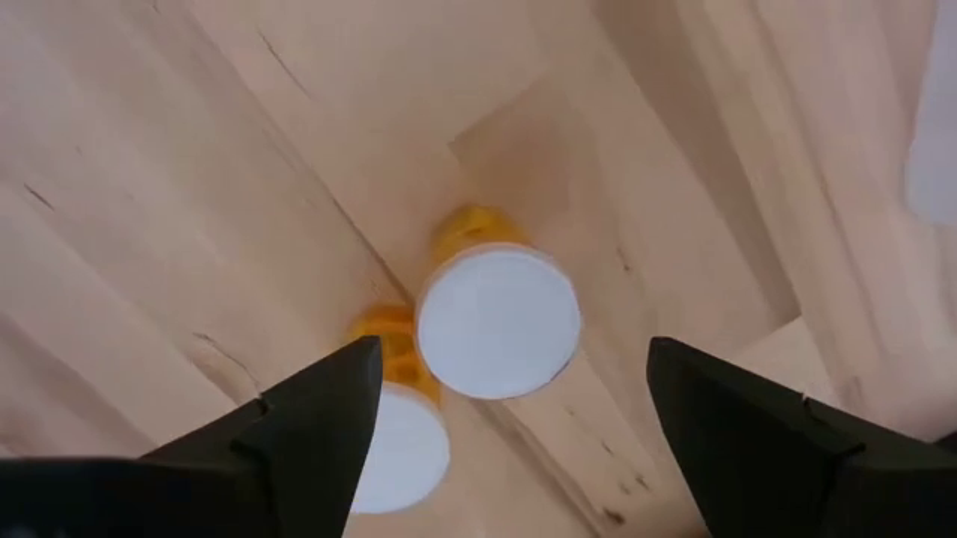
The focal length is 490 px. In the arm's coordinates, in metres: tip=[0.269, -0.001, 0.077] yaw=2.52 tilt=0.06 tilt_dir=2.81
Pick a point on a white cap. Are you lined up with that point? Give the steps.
White cap: pixel (500, 316)
Spot straight below the gripper: (510, 313)
Gap right in the image ≈ -0.003 m
Gap up in the image ≈ -0.001 m
Image right, in the arm's axes = (cos(yaw), sin(yaw)) = (cos(2.52), sin(2.52)) = (-0.813, 0.582)
Image up, in the arm's axes = (-sin(yaw), cos(yaw)) = (-0.582, -0.813)
Move = gap right × image right + gap up × image up = -0.003 × (-0.813, 0.582) + (-0.001) × (-0.582, -0.813) = (0.003, -0.001) m
Target = tip + move = (0.269, -0.001) + (0.003, -0.001) = (0.272, -0.002) m
Length of the move = √(0.003² + (-0.001)²) = 0.003 m
Lined up (within 0.02 m)? 0.003 < 0.02, so yes
